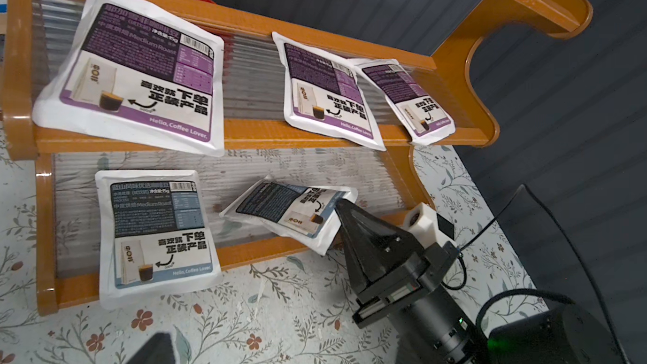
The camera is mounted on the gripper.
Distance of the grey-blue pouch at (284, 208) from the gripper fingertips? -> 22.6 cm in a straight line.
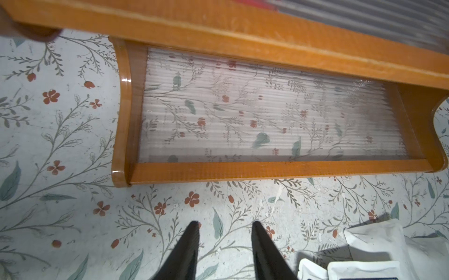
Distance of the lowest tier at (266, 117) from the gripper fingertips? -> 18.4 cm in a straight line.
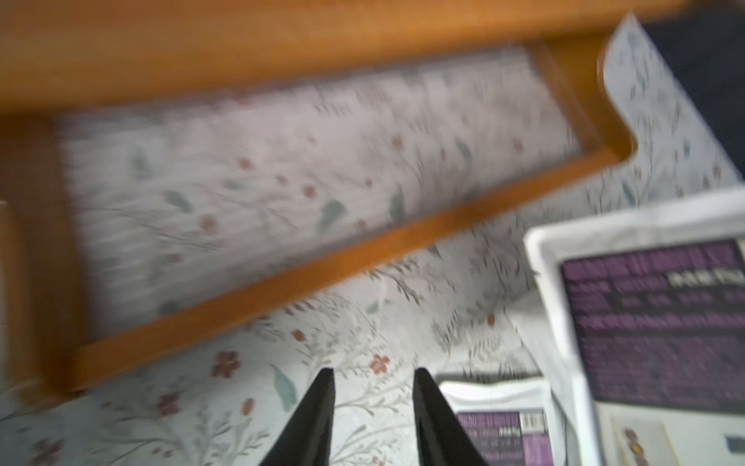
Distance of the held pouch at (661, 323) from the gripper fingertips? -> 11.5 cm in a straight line.
